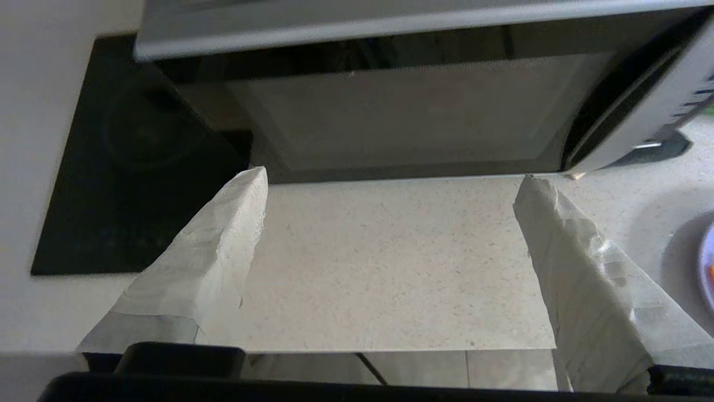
The estimated distance from the spot at pixel (449, 191) to the microwave @ (401, 105) is 8 inches.
The estimated depth of the microwave @ (401, 105) from the camera is 12 inches.
The estimated depth of the spot at pixel (449, 191) from the camera is 19 inches.
The distance from the camera to the spot at pixel (153, 199) is 21 inches.
